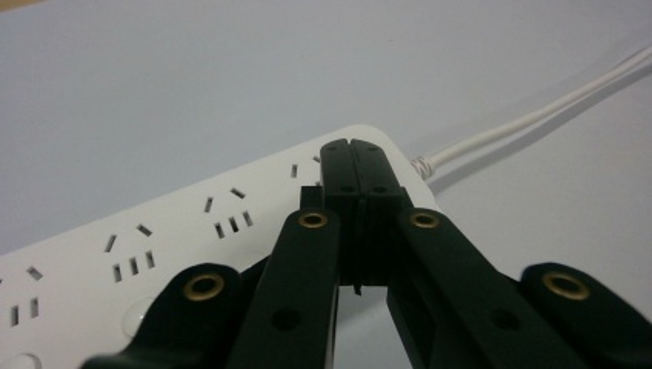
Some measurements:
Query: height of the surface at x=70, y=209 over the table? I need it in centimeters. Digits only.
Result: 0.0
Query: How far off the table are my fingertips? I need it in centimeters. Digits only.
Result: 7.1
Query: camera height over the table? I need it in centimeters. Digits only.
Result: 16.5
